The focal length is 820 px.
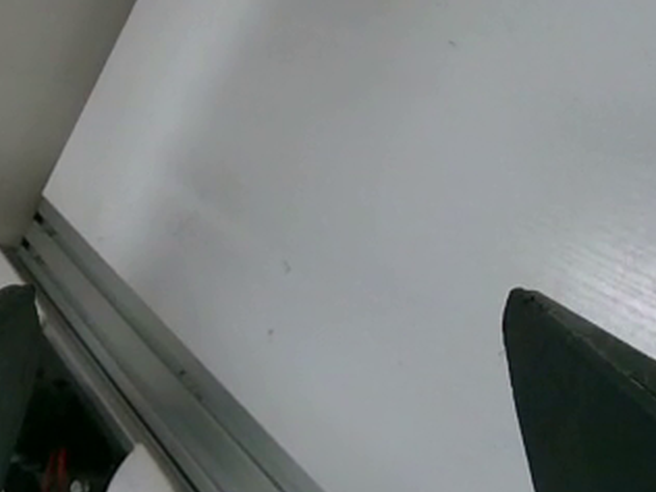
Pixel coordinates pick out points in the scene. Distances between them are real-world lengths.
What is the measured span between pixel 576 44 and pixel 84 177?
0.486 meters

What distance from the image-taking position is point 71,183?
74.9 centimetres

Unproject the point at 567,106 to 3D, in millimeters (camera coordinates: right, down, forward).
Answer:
(112, -65, 381)

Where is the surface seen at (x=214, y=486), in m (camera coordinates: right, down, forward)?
(-0.067, 0.141, 0.486)

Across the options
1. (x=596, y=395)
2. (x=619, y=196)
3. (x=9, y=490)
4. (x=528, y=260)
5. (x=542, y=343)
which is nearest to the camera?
(x=596, y=395)

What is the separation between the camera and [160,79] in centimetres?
68.6

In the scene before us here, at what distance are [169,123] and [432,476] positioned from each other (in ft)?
1.268

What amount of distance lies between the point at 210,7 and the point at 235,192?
198mm

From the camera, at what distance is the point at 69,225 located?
2.415ft

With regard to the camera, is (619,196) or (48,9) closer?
(619,196)

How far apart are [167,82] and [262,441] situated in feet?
1.120

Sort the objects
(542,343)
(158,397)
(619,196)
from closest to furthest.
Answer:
1. (542,343)
2. (619,196)
3. (158,397)

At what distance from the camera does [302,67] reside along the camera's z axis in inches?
21.41

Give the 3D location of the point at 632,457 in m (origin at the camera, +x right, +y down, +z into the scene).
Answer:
(0.034, 0.024, 0.095)

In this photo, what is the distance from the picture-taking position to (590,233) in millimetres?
354

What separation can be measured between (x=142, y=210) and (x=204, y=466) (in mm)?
225

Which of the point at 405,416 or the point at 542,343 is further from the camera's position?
the point at 405,416

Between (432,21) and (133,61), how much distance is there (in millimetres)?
365

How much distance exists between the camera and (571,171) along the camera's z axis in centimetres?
36.9

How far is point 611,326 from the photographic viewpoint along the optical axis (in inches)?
13.17

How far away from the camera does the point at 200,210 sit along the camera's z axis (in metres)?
0.578

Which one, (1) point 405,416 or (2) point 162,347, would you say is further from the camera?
(2) point 162,347

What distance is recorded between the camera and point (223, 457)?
0.488 m
